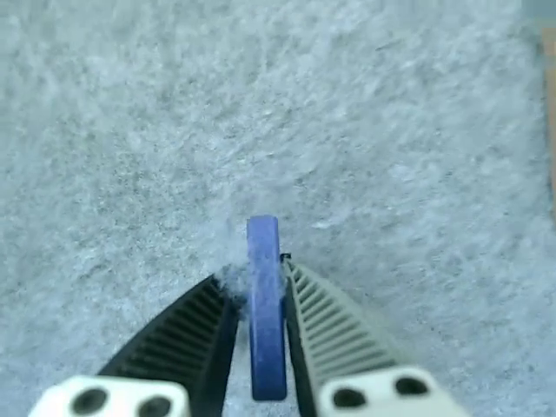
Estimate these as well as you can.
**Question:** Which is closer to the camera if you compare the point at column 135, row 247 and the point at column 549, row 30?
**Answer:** The point at column 549, row 30.

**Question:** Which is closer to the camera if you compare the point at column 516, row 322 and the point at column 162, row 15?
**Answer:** The point at column 162, row 15.

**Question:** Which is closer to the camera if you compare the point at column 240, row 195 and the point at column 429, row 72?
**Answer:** The point at column 429, row 72.

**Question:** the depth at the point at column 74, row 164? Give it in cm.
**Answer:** 14.6 centimeters.

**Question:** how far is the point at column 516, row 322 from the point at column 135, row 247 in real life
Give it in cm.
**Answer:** 18.0 centimeters.

